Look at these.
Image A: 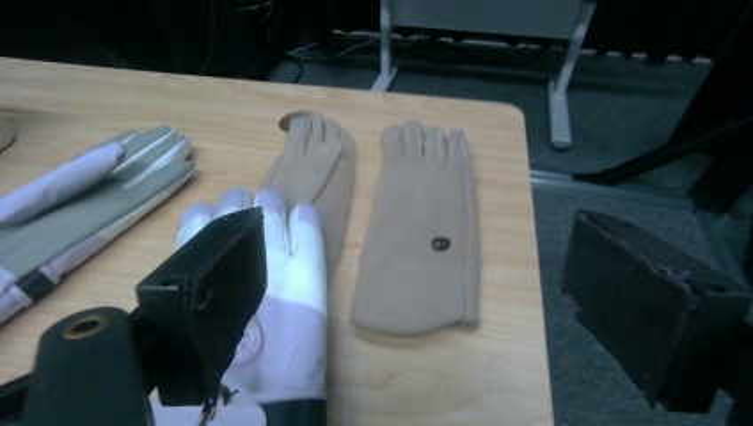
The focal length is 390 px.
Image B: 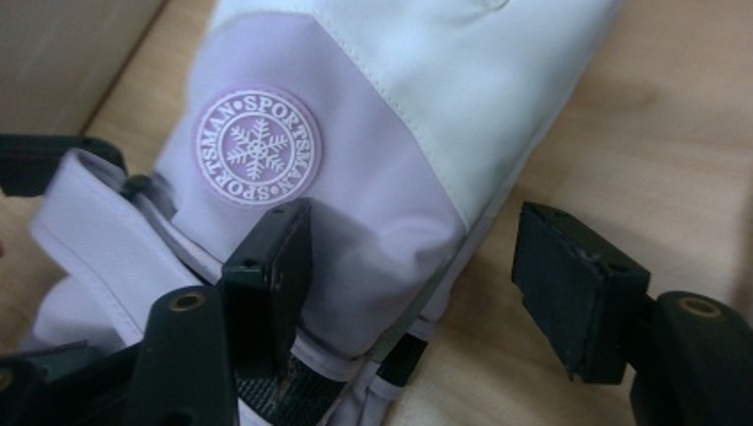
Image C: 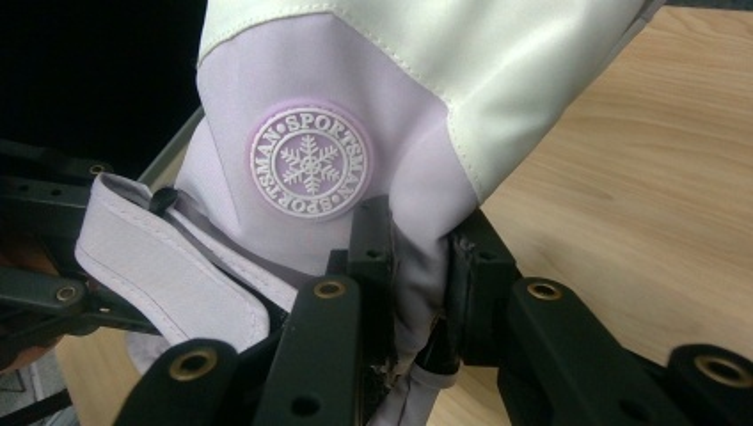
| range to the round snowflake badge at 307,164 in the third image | 87 mm. |
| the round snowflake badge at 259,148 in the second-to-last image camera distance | 96 mm. |
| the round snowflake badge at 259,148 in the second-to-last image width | 32 mm. |
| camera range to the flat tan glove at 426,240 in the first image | 301 mm. |
